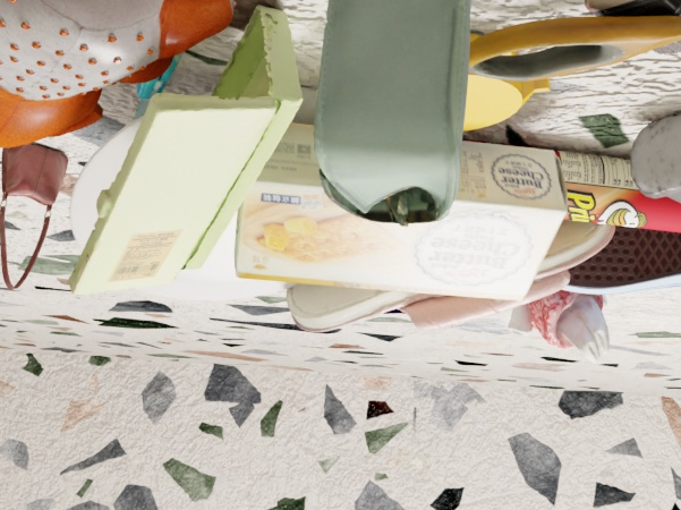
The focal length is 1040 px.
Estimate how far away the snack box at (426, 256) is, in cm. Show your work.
Edge pixels: (245, 198), (558, 229)
True span parallel to the image plane ≈ 21.1 cm
Apparent span = √((558 − 245)² + (229 − 198)²) = 315 px
Depth = focal length × true span / apparent span = 1040 × 21.1 / 315 = 69.7 cm
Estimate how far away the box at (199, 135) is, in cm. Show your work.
Edge pixels: (282, 11), (86, 294)
True span parallel to the image plane ≈ 19.7 cm
Apparent span = √((282 − 86)² + (294 − 11)²) = 344 px
Depth = focal length × true span / apparent span = 1040 × 19.7 / 344 = 59.6 cm
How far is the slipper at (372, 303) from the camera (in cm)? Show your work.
Edge pixels: (291, 316), (610, 241)
True span parallel to the image plane ≈ 26.4 cm
Apparent span = √((610 − 291)² + (316 − 241)²) = 328 px
Depth = focal length × true span / apparent span = 1040 × 26.4 / 328 = 83.7 cm
